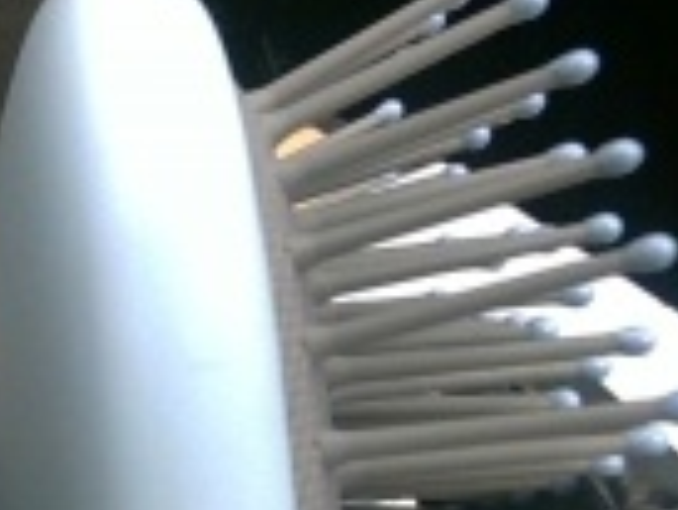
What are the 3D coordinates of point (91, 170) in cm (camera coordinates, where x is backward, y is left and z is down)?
(-6.8, 1.6, -0.5)

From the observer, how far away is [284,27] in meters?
1.416

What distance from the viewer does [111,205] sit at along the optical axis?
67mm

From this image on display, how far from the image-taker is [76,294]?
65 mm

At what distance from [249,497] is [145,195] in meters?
0.020

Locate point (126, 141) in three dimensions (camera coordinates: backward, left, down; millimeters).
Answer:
(-70, 14, -7)

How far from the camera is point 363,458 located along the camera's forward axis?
0.272 ft

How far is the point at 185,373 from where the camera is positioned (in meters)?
0.064

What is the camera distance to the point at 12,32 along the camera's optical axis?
1.964 metres

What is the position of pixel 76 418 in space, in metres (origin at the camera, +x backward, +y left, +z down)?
(-0.064, 0.016, 0.010)

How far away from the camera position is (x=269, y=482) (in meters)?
0.065

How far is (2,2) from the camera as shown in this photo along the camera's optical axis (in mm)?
2054

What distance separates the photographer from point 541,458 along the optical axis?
0.083 metres
